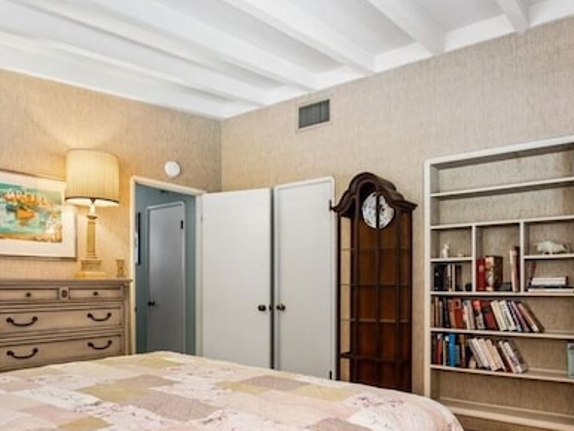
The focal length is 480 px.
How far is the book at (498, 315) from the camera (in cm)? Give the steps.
Endpoints: (497, 300), (503, 331)
True span ≈ 20.8 cm
Span in the image = √((503 - 497)² + (331 - 300)²) = 32 px
Depth = focal length · true span / span in the image = 480 · 20.8 / 32 = 312.0 cm
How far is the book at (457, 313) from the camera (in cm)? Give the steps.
Endpoints: (455, 299), (459, 328)
True span ≈ 21.2 cm
Span in the image = √((459 - 455)² + (328 - 299)²) = 29 px
Depth = focal length · true span / span in the image = 480 · 21.2 / 29 = 350.9 cm
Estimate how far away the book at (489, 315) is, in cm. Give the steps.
Endpoints: (486, 300), (492, 330)
True span ≈ 20.9 cm
Span in the image = √((492 - 486)² + (330 - 300)²) = 31 px
Depth = focal length · true span / span in the image = 480 · 20.9 / 31 = 323.6 cm
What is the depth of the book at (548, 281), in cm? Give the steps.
Endpoints: (527, 282), (569, 282)
True span ≈ 26.3 cm
Span in the image = 569 - 527 = 42 px
Depth = focal length · true span / span in the image = 480 · 26.3 / 42 = 300.6 cm
